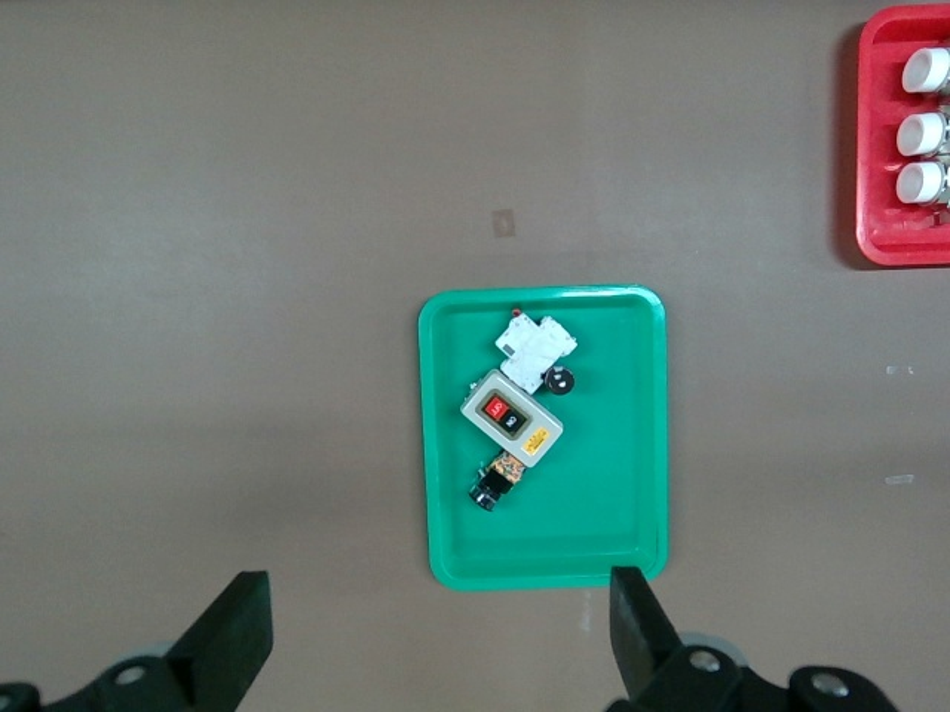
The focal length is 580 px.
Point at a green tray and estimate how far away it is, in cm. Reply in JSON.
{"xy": [585, 512], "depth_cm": 65.6}
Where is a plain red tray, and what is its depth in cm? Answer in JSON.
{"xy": [901, 236], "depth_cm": 62.8}
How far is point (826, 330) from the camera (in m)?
0.640
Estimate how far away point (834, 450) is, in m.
0.652
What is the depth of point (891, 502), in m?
0.658
